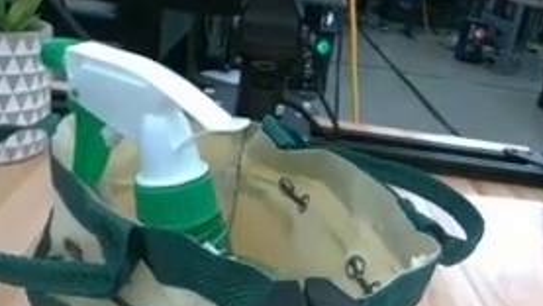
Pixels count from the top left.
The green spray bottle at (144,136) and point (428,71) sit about six thousand ninety-nine millimetres from each other.
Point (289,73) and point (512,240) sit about three hundred four millimetres from each other.
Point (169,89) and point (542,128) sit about five thousand two hundred thirty-four millimetres from each other.
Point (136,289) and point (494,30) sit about six thousand five hundred seventeen millimetres from each other.
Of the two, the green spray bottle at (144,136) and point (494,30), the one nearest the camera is the green spray bottle at (144,136).
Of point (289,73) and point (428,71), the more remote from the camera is point (428,71).
